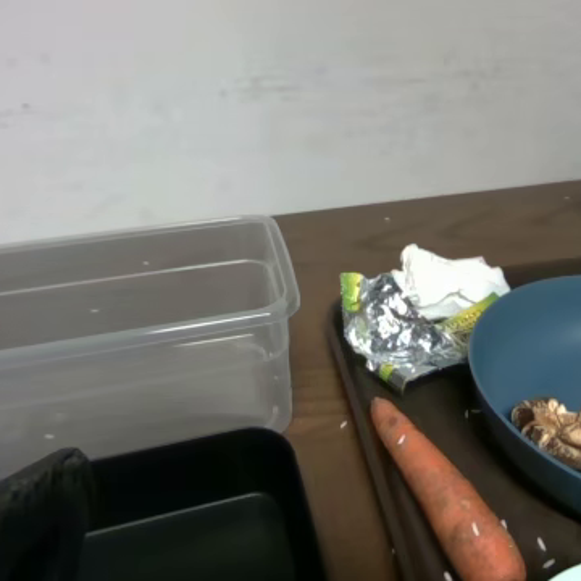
Q: With view-space z negative in front of the camera, would the white tissue or the carrot have a z of greater magnitude? Answer the carrot or the white tissue.
A: the white tissue
Q: If the goal is to get the carrot nearer the photo's vertical midline, should I tap its right or left side?
A: right
Q: To approach the carrot from its side facing away from the gripper, should you come in from the left or right, in the camera's view?
A: right
